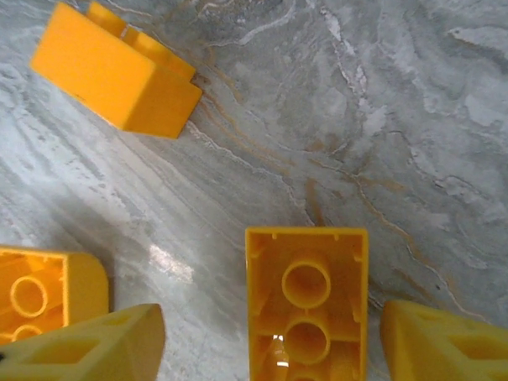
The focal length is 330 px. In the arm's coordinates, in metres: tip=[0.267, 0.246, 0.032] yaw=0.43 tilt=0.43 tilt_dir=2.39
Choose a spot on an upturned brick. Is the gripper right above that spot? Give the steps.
Upturned brick: pixel (306, 269)
Where the gripper would land: (273, 317)
Offset right in the picture ≈ 0.009 m
Offset up in the picture ≈ 0.013 m
Picture right, in the arm's axes = (cos(yaw), sin(yaw)) = (cos(0.43), sin(0.43)) = (0.909, 0.417)
Picture up, in the arm's axes = (-sin(yaw), cos(yaw)) = (-0.417, 0.909)
Move = offset right · picture right + offset up · picture up = 0.009 · (0.909, 0.417) + 0.013 · (-0.417, 0.909) = (0.003, 0.016) m
Target = tip + move = (0.267, 0.246) + (0.003, 0.016) = (0.270, 0.262) m
Length of the move = √(0.003² + 0.016²) = 0.016 m
Lined up (within 0.02 m)? 0.016 < 0.02, so yes
